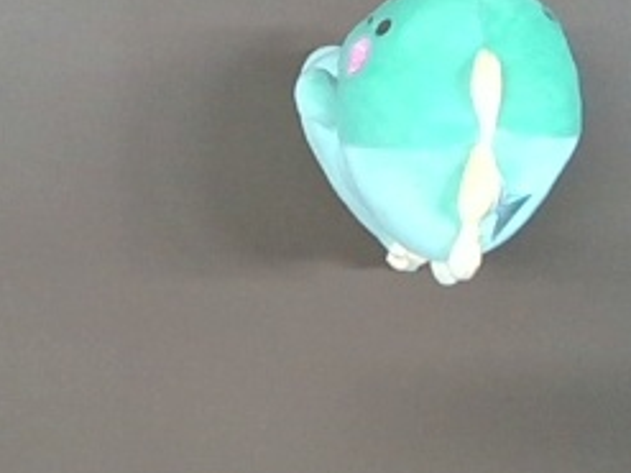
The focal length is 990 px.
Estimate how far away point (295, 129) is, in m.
0.572
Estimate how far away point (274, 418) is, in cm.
59.4
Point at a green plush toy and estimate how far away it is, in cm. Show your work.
Location: (443, 113)
Edges: (377, 7), (528, 220)
Span in pixels = sqrt((528 - 377)**2 + (220 - 7)**2) = 261 px
Actual span ~ 10.8 cm
Distance = focal length * actual span / span in pixels = 990 * 10.8 / 261 = 41.0 cm
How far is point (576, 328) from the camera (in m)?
0.583
